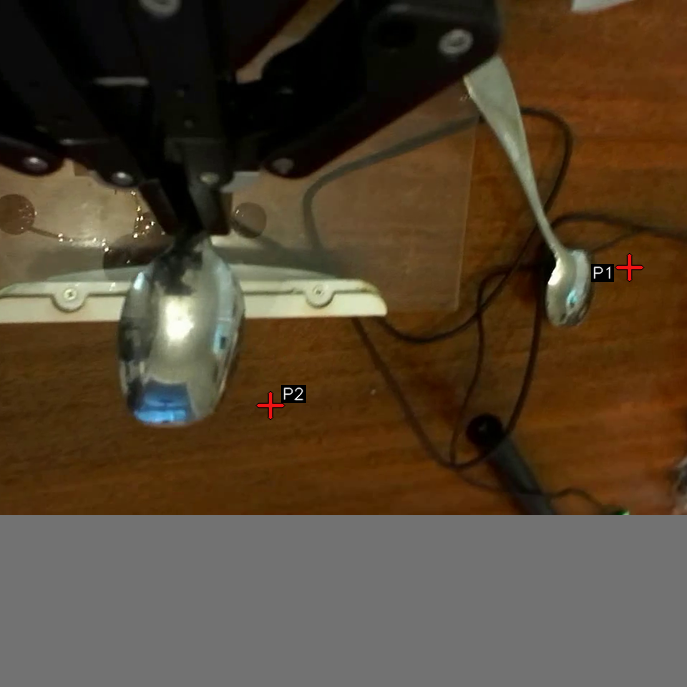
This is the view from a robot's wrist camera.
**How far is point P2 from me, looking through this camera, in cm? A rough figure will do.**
Approx. 32 centimetres.

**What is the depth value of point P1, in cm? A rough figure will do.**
Approx. 37 centimetres.

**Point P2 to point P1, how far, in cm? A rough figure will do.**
Approx. 25 centimetres.

